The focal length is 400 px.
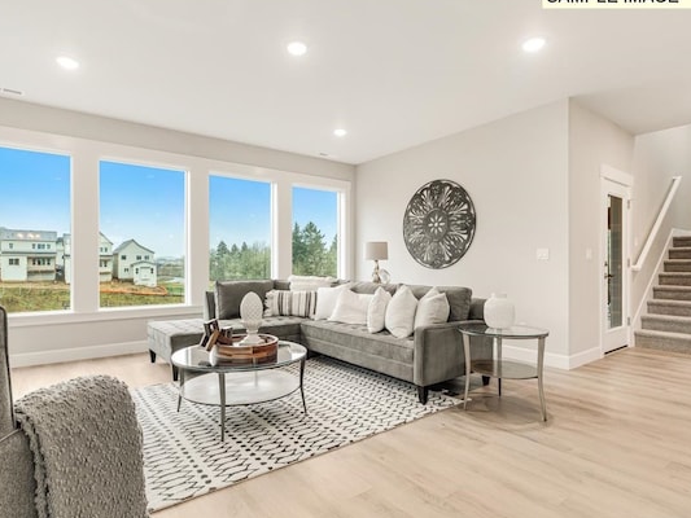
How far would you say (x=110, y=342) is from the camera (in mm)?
4435

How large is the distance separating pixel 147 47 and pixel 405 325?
2.93m

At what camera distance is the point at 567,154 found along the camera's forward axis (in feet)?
13.2

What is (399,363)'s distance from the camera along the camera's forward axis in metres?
3.16

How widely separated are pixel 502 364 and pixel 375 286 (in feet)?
4.87

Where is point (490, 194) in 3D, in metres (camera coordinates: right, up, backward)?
(1.68, 0.74, -4.72)

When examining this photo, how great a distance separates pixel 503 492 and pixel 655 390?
2.38 meters

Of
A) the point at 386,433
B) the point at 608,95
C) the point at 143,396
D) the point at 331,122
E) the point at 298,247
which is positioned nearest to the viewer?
the point at 386,433

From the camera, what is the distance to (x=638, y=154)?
18.0 ft

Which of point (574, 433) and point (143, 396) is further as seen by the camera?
point (143, 396)

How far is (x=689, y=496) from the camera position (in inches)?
74.3

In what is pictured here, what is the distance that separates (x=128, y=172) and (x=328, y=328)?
309 centimetres

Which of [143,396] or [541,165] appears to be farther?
[541,165]

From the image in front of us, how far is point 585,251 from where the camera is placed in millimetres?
4236

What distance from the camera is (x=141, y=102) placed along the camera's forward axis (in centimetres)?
400

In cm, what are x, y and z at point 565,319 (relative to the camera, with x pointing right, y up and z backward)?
(216, -59, -402)

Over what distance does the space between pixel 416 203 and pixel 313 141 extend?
1.66 metres

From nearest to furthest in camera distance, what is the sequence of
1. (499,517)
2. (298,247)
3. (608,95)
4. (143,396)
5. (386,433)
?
(499,517)
(386,433)
(143,396)
(608,95)
(298,247)

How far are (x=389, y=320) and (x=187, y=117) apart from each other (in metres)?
3.17

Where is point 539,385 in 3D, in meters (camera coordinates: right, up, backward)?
(1.30, -0.85, -2.73)

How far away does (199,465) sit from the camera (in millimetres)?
2072

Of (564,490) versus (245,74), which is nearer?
(564,490)

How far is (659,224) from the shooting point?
571 cm
